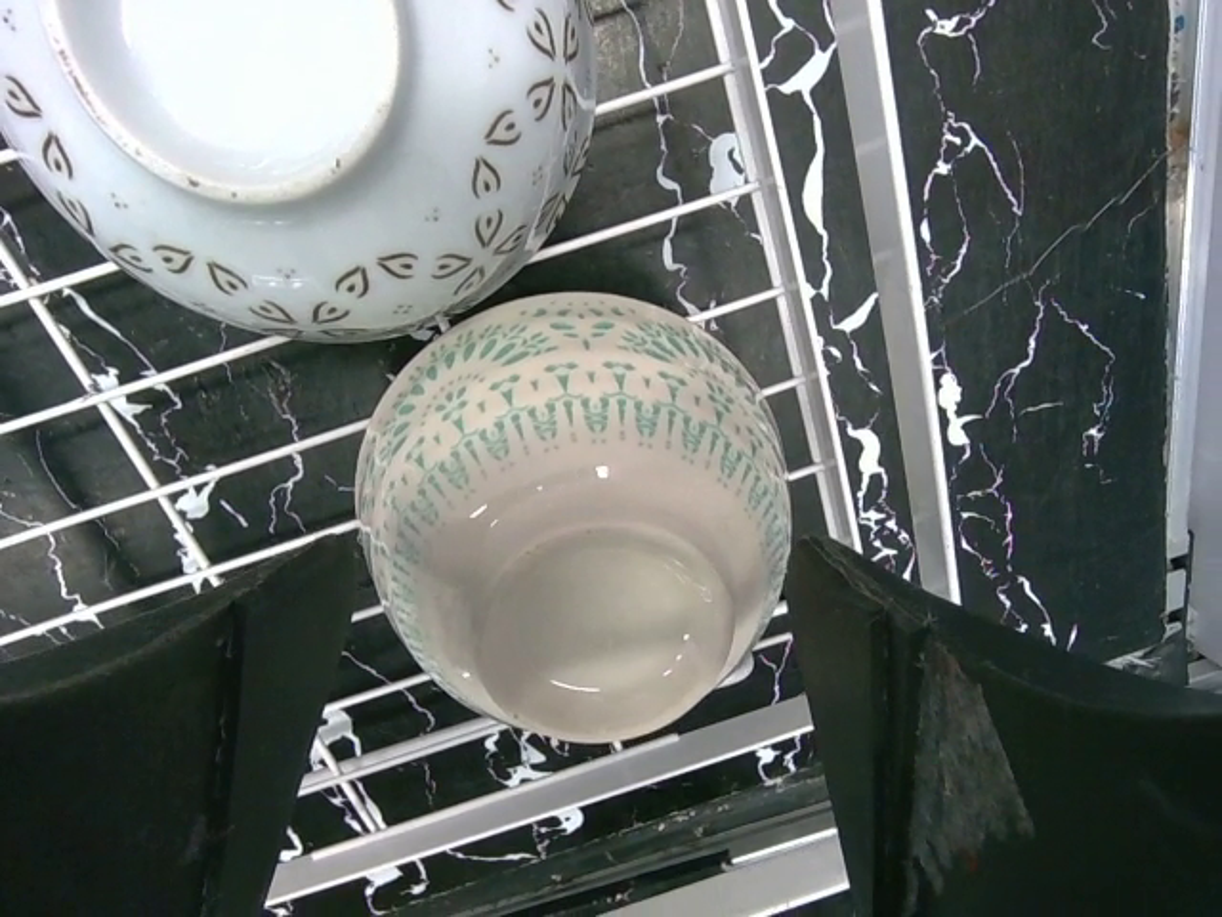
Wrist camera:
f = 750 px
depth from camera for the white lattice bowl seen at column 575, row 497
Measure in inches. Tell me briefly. 5.6 in.
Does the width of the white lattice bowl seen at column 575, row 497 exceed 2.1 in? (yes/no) Yes.
